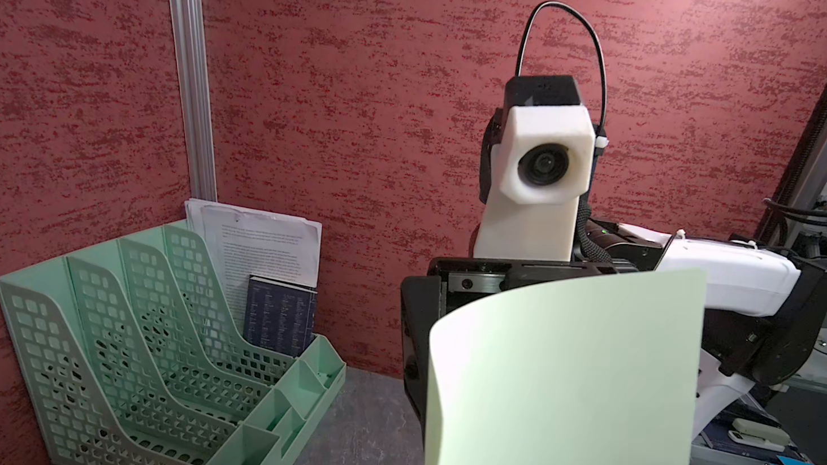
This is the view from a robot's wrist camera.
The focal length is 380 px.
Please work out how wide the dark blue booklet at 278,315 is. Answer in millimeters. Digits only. 133
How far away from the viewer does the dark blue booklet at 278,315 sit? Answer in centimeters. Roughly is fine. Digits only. 73
